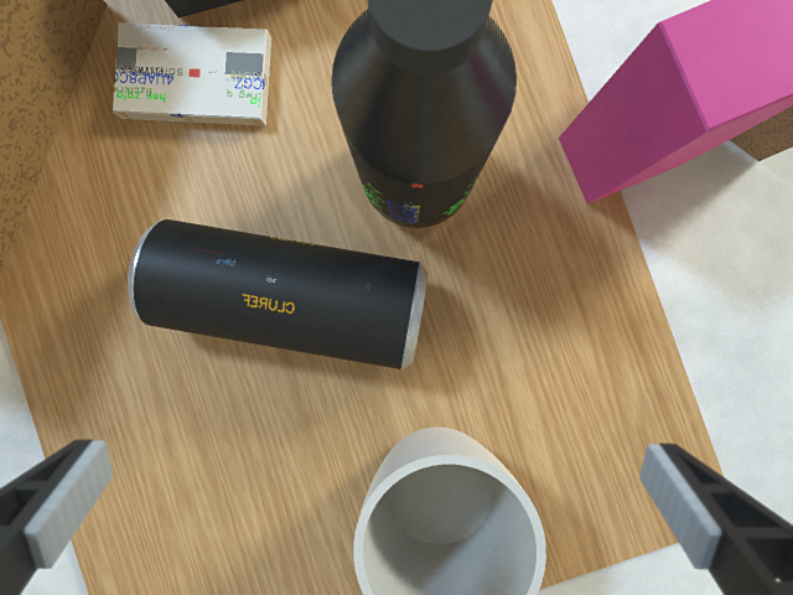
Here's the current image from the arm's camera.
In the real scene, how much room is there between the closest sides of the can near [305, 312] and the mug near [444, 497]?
33 mm
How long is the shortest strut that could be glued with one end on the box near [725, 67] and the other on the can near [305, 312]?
94 mm
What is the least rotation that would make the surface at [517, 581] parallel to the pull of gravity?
1°
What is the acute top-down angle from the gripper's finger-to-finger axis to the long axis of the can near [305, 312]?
9°
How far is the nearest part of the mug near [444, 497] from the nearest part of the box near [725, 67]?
133 mm
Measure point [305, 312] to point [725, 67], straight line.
179 mm
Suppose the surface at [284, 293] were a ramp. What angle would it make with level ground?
1°
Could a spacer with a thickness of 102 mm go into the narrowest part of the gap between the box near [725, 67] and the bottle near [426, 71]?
nope
